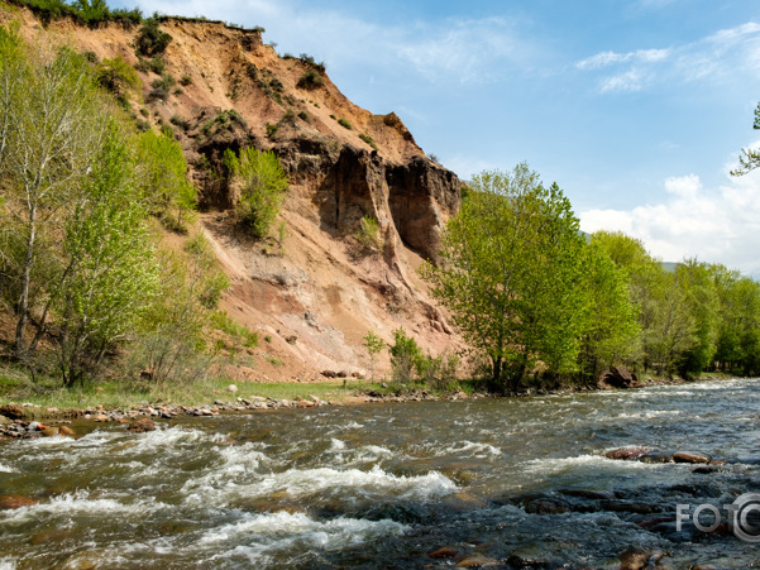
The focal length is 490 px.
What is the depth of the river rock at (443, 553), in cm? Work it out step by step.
Endpoints: (428, 554), (458, 552)
Physical size ≈ 34.1 cm
Size in the image = √((458 - 428)² + (554 - 552)²) = 30 px
Depth = focal length · physical size / size in the image = 490 · 34.1 / 30 = 557.0 cm
